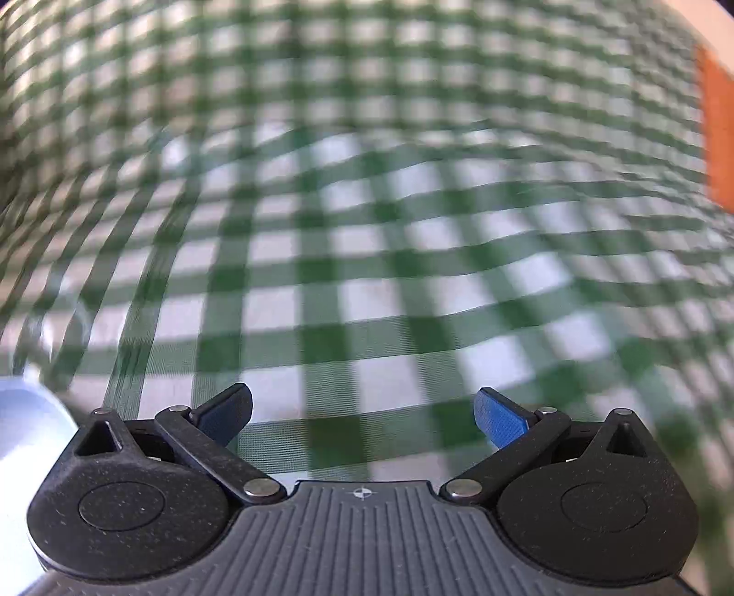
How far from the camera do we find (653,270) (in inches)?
8.73

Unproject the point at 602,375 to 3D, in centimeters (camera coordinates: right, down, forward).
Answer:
(13.5, 3.9, 15.8)

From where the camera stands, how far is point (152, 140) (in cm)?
32.4

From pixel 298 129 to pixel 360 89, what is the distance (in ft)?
0.395

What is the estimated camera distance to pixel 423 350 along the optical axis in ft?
0.615

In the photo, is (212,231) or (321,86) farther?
(321,86)

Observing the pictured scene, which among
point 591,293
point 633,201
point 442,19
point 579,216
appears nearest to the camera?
point 591,293

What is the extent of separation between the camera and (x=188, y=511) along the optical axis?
1.81 inches

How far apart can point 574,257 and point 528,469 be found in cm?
21.1

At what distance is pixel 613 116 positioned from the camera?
1.286ft

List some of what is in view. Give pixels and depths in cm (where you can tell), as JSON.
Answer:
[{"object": "pale blue bowl", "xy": [23, 422]}, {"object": "checked cloth", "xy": [367, 220], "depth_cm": 26.0}]

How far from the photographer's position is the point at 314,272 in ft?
0.734

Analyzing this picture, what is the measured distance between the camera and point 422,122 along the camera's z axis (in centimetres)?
37.5

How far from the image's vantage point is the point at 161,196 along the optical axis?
29.3cm

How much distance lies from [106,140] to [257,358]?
1.303 feet

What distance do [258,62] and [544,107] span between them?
402 millimetres

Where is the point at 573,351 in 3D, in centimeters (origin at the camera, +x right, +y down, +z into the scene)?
(12.3, 2.6, 17.4)

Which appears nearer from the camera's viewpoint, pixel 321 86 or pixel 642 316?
pixel 642 316
